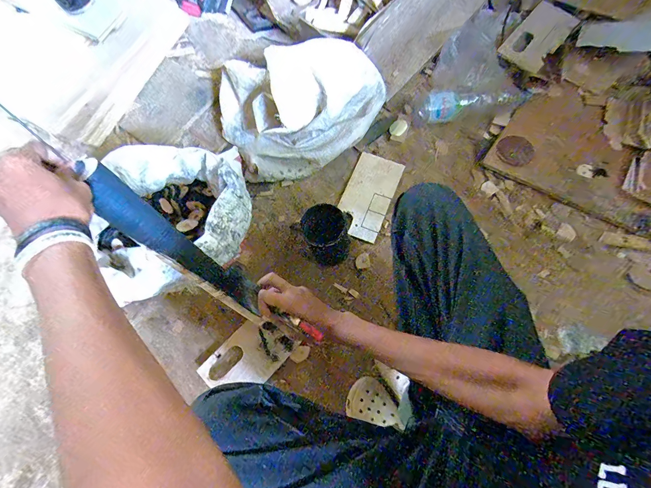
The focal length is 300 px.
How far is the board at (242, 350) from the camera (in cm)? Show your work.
Opposite edges: (196, 372), (299, 343)
Physical size ≈ 24.3 cm
Apparent size = √((299 - 196)² + (372 - 343)²) = 107 px
Distance from the camera = focal length × physical size / apparent size = 300 × 24.3 / 107 = 68.1 cm
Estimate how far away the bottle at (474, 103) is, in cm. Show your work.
Opposite edges: (420, 104), (523, 104)
Physical size ≈ 29.9 cm
Apparent size = 523 - 420 = 103 px
Distance from the camera = focal length × physical size / apparent size = 300 × 29.9 / 103 = 87.1 cm
